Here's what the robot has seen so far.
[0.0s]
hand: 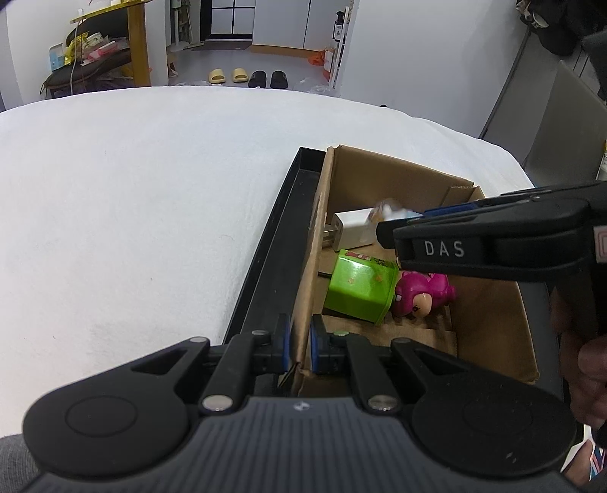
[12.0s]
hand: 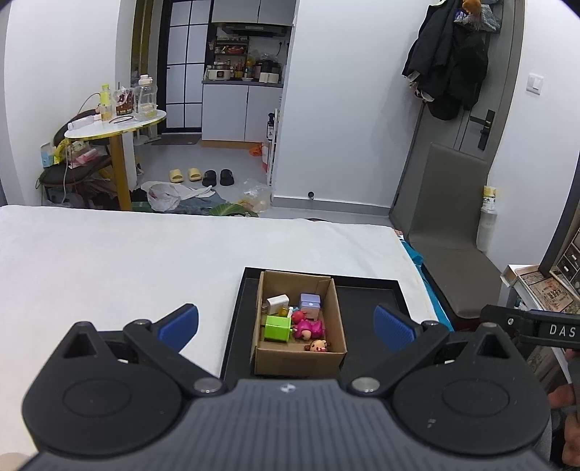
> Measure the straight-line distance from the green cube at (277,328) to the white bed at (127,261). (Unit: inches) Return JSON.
{"value_in": 17.0}
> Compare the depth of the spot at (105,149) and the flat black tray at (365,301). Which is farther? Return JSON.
{"value": "spot at (105,149)"}
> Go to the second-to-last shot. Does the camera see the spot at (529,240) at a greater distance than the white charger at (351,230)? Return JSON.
{"value": false}
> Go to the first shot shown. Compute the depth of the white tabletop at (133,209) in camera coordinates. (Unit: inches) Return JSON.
{"value_in": 10.4}
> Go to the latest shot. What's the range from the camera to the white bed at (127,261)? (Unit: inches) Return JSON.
{"value_in": 23.8}
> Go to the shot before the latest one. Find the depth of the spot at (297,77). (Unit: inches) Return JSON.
{"value_in": 62.8}
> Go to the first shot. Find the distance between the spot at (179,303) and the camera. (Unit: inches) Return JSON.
{"value_in": 8.3}
